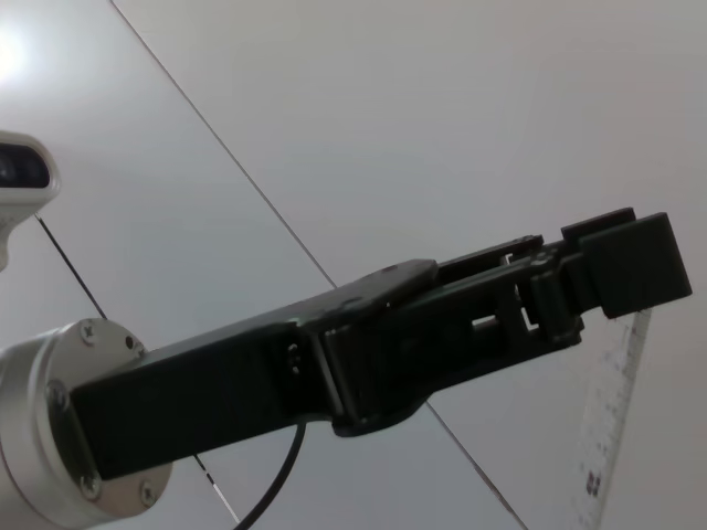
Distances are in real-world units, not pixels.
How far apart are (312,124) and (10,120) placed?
1.979 feet

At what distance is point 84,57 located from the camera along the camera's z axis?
0.827 metres

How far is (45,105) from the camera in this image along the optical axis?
0.913 meters

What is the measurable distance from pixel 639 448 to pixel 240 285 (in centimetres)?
43.9

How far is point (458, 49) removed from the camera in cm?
50.7

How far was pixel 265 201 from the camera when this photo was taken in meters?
0.688

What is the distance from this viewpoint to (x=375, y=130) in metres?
0.576

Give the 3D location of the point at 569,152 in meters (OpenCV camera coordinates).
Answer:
(0.146, -0.080, 0.471)

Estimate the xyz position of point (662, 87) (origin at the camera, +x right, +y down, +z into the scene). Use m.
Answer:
(0.188, -0.112, 0.422)

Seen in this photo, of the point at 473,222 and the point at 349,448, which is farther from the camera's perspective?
the point at 349,448

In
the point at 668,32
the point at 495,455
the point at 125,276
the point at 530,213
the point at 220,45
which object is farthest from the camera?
the point at 125,276

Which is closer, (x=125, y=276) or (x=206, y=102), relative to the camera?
(x=206, y=102)

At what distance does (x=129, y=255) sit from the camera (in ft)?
2.899

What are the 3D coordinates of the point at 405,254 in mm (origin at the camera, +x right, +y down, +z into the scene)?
(40, -11, 587)

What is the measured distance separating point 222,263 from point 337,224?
0.625 feet

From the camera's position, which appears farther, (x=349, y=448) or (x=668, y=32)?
(x=349, y=448)

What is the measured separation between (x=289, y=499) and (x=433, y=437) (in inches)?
10.23

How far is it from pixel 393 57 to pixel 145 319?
21.00 inches

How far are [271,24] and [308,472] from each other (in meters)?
0.477

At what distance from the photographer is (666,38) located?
415 mm

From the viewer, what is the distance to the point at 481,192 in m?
0.523

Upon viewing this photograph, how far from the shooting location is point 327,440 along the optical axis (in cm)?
72.4

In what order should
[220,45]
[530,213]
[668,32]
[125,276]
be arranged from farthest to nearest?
[125,276]
[220,45]
[530,213]
[668,32]
